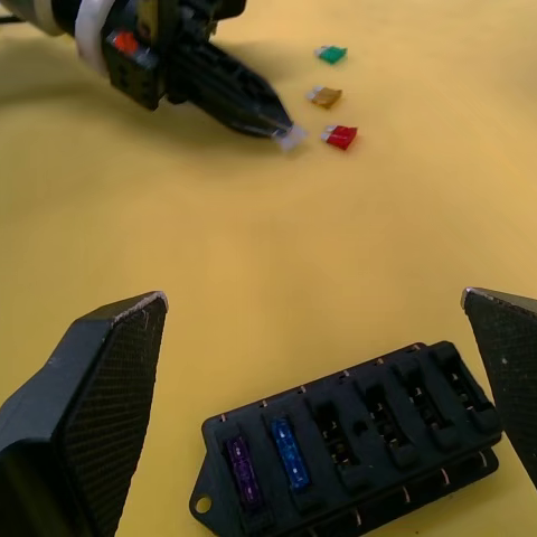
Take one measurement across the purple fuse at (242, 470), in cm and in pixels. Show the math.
True span: about 2.2 cm
Edge pixels: (233, 437), (254, 508)
Apparent span = sqrt((254 - 233)^2 + (508 - 437)^2) = 74 px
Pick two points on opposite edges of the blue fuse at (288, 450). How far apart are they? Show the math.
True span: about 2.3 cm
Edge pixels: (276, 418), (303, 488)
Apparent span = sqrt((303 - 276)^2 + (488 - 418)^2) = 75 px
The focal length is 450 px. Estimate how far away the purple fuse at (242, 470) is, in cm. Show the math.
Depth = focal length * true span / apparent span = 450 * 2.2 / 74 = 13.4 cm
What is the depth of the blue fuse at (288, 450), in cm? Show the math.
Depth = focal length * true span / apparent span = 450 * 2.3 / 75 = 13.8 cm
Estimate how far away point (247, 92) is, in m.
0.256
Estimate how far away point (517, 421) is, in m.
0.084
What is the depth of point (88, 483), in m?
0.063
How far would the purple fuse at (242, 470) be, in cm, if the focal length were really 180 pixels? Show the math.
Depth = focal length * true span / apparent span = 180 * 2.2 / 74 = 5.4 cm
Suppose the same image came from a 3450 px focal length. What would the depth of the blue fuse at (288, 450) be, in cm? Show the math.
Depth = focal length * true span / apparent span = 3450 * 2.3 / 75 = 105.8 cm
